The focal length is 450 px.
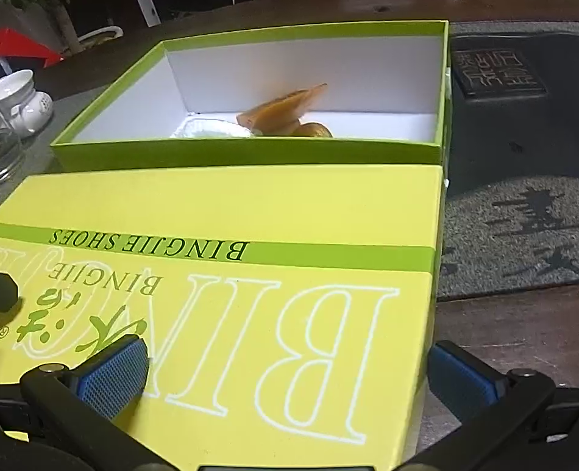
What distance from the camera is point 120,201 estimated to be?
212mm

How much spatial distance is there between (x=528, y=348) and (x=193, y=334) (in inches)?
7.53

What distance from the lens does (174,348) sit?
0.464ft

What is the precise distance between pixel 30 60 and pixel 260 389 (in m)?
1.390

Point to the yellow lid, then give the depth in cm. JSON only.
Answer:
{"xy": [223, 299], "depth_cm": 15.2}

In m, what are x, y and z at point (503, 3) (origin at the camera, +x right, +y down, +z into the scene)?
(0.301, -0.323, 0.521)

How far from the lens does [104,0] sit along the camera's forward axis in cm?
158.8

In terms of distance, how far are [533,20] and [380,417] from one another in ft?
1.887

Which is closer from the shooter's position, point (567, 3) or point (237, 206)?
point (237, 206)

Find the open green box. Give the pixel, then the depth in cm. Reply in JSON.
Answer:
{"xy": [248, 85], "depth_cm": 42.6}

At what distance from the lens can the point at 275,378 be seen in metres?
0.126

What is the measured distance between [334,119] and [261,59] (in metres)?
0.089

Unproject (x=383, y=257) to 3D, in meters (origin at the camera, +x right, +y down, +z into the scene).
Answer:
(0.032, 0.008, 0.150)

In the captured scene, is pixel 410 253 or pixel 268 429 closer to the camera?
pixel 268 429

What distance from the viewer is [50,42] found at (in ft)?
4.795

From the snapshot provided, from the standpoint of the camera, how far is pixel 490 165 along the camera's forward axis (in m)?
0.329

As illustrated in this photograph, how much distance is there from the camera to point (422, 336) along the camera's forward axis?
0.125 meters

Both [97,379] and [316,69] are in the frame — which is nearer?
[97,379]

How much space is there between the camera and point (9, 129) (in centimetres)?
47.0
